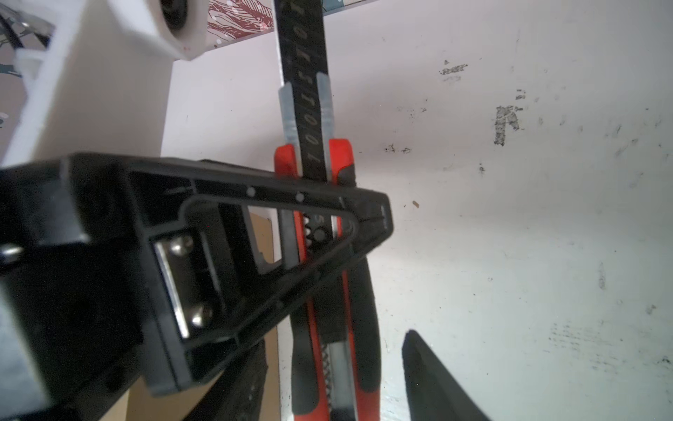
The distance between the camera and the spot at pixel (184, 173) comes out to 2.6 in.
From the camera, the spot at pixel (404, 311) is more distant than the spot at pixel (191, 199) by 7.2 in.
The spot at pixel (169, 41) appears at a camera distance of 3.3 in.
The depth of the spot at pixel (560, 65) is 10.0 in.
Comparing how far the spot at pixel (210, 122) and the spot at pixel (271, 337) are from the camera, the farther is the spot at pixel (210, 122).
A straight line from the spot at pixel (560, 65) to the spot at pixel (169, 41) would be 14.1 in long.
